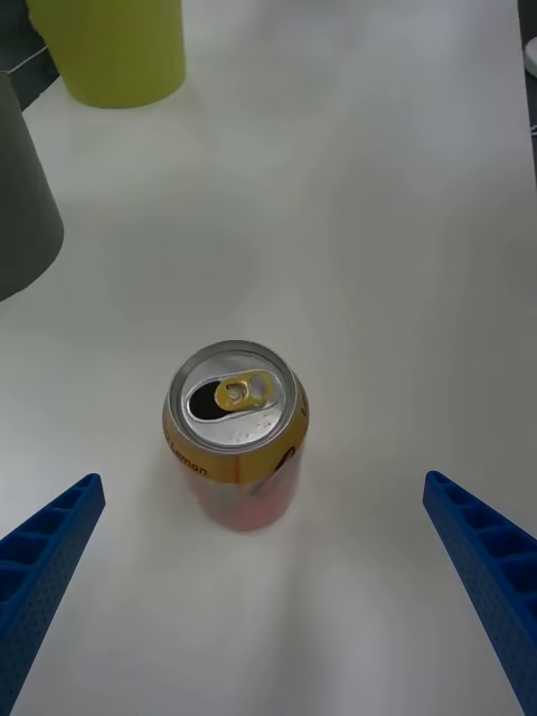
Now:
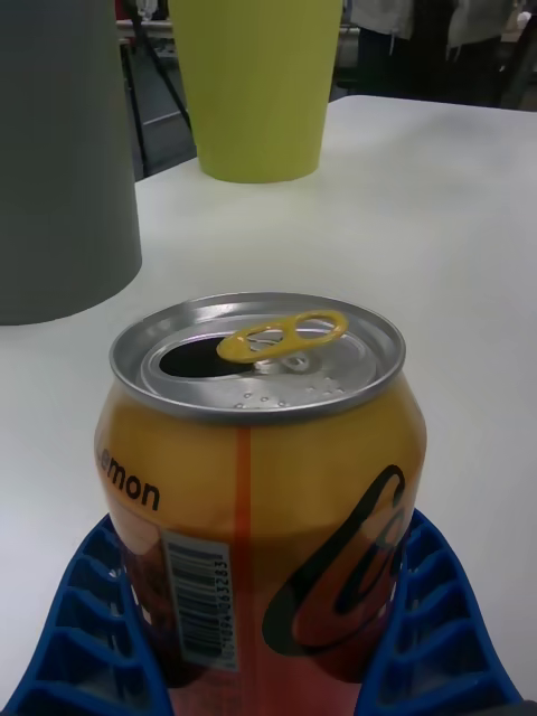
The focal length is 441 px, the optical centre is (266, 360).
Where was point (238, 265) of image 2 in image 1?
[145, 212]
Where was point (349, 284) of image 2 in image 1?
[240, 214]
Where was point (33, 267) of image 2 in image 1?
out of view
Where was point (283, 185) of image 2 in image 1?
[157, 105]
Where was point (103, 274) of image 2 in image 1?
[36, 252]
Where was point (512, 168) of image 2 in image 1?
[362, 50]
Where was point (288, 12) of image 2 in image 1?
out of view
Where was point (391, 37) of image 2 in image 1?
out of view
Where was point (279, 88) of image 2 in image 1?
[130, 8]
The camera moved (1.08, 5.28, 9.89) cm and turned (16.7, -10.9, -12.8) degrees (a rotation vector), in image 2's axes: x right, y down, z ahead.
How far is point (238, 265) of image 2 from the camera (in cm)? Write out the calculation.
Same point in image 1: (145, 212)
Lens distortion: small
With the camera's turn undone = (145, 212) rotated by (-16.7, 10.9, 12.8) degrees = (255, 335)
Disparity in y = 335 - 265 = 70 px
Pixels from centre = 335 - 360 = -25 px
Depth = (focal length * move down - pixels from centre * move ahead) / disparity = (441 * 5.28 - (-25) * 9.89) / 70 = (2328.48 - (-247.25)) / 70 = 2575.73 / 70 = 36.8 cm
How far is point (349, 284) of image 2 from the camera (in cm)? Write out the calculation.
Same point in image 1: (240, 214)
Lens distortion: small
With the camera's turn undone = (240, 214) rotated by (-16.7, 10.9, 12.8) degrees = (341, 353)
Disparity in y = 353 - 284 = 69 px
Pixels from centre = 353 - 360 = -7 px
Depth = (focal length * move down - pixels from centre * move ahead) / disparity = (441 * 5.28 - (-7) * 9.89) / 69 = (2328.48 - (-69.23)) / 69 = 2397.71 / 69 = 34.7 cm
